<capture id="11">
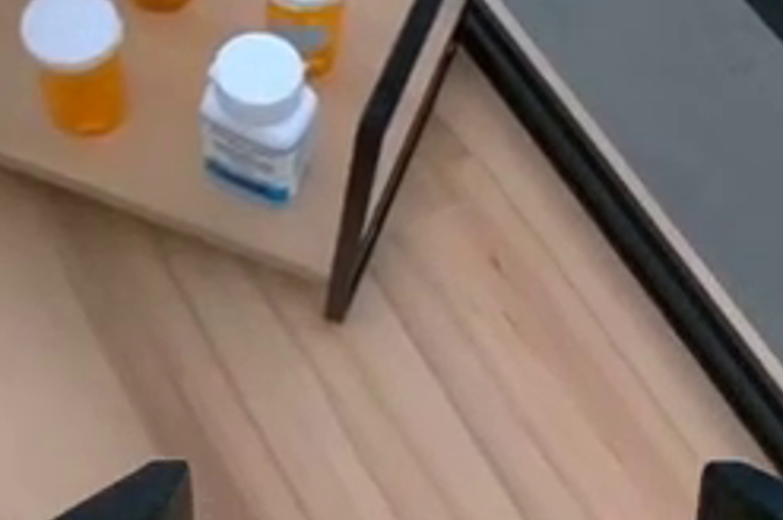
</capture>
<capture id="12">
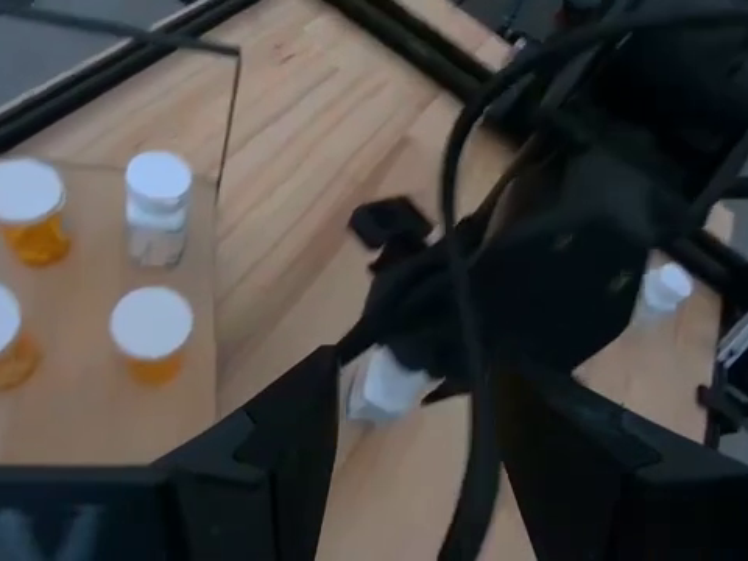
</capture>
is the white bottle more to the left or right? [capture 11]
left
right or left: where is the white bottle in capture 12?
left
